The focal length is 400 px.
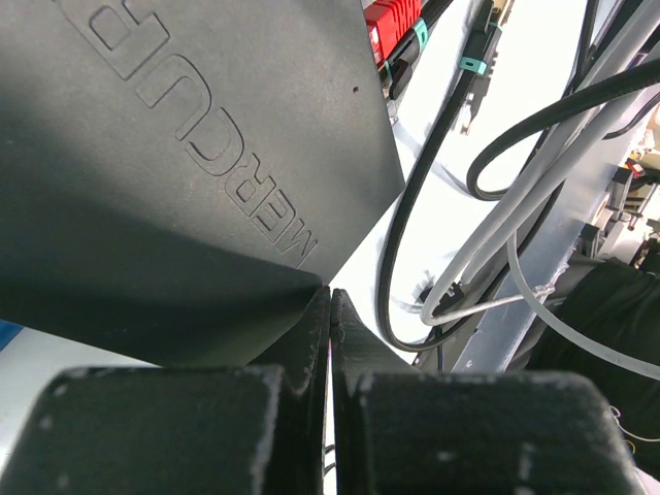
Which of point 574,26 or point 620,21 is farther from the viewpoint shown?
point 620,21

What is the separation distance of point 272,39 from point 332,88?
0.074 feet

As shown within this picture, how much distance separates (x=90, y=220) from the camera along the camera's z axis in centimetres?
7.6

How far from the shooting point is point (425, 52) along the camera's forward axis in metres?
0.17

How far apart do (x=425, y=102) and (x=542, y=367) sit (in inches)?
31.99

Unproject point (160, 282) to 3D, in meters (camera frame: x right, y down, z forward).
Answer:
(-0.041, 0.007, 0.094)

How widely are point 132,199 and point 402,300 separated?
0.729ft

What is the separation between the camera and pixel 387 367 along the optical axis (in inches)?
3.13

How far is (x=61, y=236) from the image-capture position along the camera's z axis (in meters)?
0.07

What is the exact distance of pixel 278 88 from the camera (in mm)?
93

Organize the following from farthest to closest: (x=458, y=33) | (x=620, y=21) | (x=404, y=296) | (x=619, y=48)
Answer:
1. (x=620, y=21)
2. (x=404, y=296)
3. (x=458, y=33)
4. (x=619, y=48)

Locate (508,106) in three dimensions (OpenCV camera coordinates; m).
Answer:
(0.117, -0.096, 0.267)

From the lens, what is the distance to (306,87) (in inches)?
3.89

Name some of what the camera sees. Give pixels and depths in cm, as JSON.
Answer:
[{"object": "red plug", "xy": [392, 26], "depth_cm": 12.3}]

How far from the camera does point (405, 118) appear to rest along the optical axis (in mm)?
186

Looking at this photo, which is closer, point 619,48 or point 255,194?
point 255,194

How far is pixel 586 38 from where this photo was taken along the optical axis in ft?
1.01

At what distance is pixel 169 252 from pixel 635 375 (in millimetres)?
883
